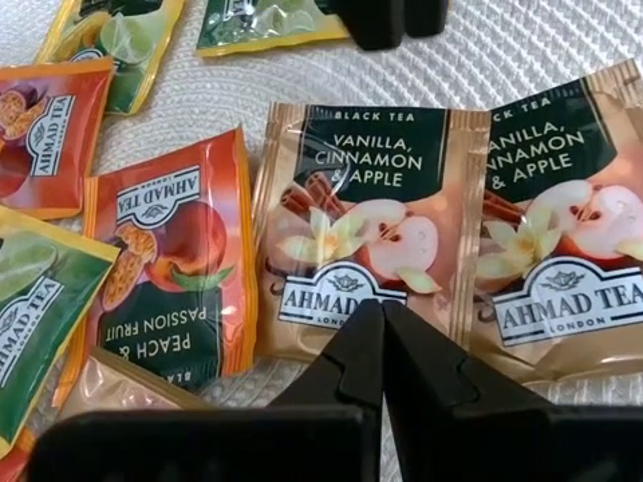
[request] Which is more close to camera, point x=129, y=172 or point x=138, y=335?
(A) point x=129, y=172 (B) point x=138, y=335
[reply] B
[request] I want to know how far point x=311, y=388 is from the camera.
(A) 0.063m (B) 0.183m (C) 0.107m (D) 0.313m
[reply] A
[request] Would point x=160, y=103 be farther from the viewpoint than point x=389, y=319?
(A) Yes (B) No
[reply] A
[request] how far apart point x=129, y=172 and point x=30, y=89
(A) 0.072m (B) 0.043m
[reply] A
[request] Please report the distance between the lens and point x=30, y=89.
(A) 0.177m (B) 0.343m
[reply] A
